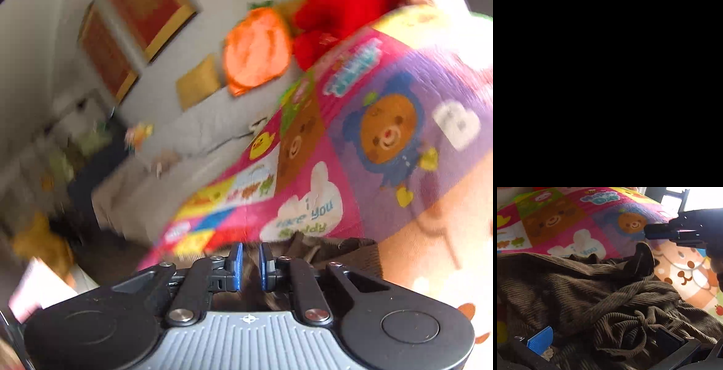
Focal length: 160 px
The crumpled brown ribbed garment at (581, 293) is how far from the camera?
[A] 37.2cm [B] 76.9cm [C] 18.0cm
C
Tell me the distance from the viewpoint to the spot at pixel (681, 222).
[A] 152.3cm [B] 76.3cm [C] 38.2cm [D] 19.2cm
D
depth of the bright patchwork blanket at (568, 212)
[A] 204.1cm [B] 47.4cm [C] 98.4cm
B
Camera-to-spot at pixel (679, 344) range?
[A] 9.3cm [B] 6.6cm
A
